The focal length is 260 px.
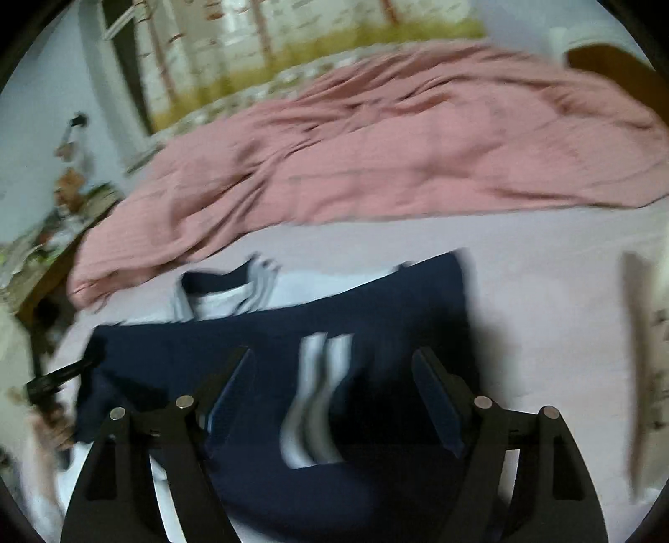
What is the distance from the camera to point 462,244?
0.258 m

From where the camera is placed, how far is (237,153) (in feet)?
1.410

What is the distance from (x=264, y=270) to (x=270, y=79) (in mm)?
873

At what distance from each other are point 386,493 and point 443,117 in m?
0.408

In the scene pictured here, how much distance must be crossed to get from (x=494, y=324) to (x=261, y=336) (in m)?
0.206

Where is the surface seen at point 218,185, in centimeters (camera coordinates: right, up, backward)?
(-21.9, 18.3, -43.0)

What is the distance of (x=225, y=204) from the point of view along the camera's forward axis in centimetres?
42.7

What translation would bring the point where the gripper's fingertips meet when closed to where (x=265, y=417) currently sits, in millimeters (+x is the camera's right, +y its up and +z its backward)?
(-52, -66, -40)

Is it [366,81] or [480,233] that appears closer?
[480,233]

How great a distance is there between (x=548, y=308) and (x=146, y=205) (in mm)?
633

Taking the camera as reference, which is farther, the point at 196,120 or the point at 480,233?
the point at 196,120

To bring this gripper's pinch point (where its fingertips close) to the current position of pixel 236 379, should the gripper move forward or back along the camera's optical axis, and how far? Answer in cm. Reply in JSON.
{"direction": "back", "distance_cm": 4.2}

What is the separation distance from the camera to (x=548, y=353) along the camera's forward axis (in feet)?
0.463

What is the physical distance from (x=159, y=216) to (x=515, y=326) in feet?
1.835

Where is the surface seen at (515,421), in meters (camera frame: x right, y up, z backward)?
(0.062, -0.048, -0.061)

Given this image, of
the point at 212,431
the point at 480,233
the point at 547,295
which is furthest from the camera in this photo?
the point at 480,233

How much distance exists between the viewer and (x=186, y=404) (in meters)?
0.068

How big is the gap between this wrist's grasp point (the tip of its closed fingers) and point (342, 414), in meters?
0.061

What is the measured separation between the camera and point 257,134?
1.487ft

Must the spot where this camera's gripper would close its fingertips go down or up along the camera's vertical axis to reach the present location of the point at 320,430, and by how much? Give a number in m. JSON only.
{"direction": "down", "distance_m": 0.064}

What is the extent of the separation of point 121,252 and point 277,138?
40.3 cm

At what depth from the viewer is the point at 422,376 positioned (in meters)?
0.099

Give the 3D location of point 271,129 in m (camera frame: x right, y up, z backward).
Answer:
(-0.133, 0.321, -0.465)

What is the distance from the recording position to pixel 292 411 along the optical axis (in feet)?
0.550

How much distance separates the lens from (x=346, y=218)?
36.5cm

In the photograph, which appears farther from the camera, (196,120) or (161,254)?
(196,120)

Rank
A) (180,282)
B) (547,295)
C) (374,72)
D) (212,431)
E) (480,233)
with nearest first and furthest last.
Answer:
(212,431) → (547,295) → (480,233) → (180,282) → (374,72)
